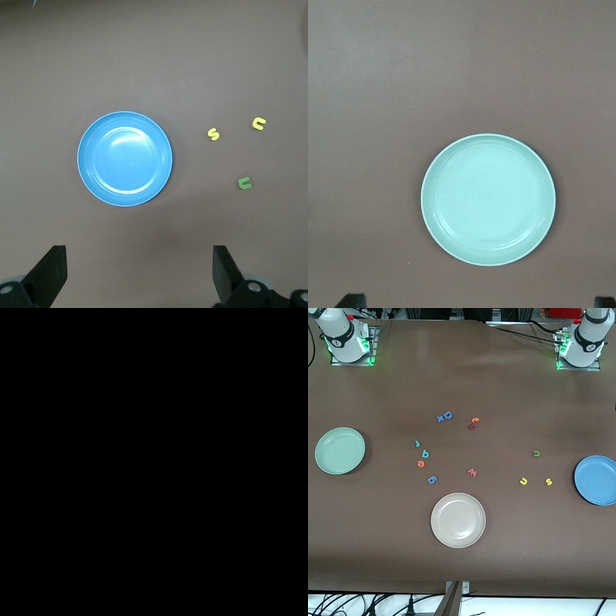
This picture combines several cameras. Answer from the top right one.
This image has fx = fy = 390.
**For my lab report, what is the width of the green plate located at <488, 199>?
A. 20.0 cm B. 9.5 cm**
A

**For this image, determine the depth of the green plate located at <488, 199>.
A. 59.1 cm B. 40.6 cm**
A

